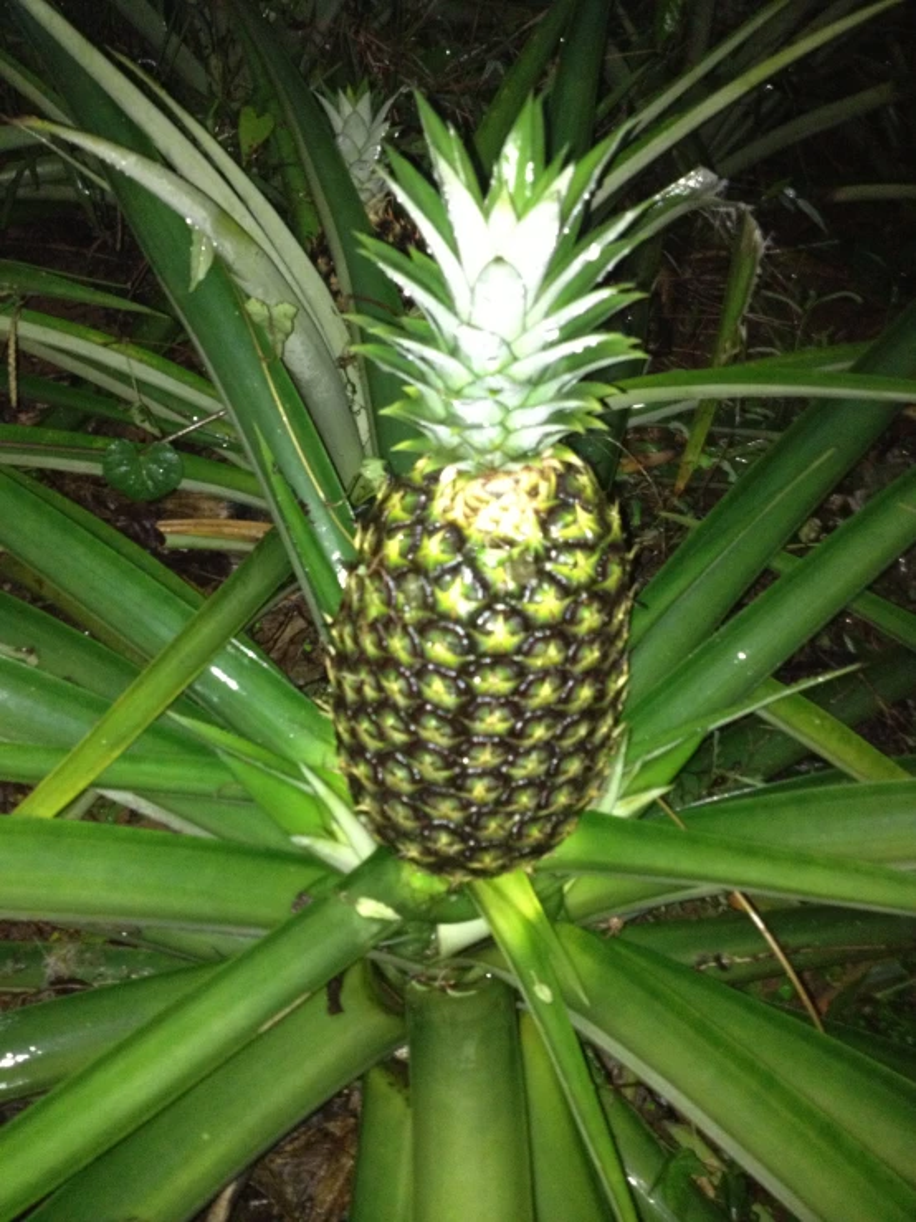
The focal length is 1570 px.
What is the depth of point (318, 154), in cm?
79.2
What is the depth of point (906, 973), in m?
0.85
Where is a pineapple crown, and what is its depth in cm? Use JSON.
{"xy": [501, 300], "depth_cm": 57.6}
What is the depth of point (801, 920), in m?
0.81
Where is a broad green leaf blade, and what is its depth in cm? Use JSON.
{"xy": [253, 290], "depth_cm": 71.0}
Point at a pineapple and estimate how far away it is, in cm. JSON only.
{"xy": [490, 526], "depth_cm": 58.9}
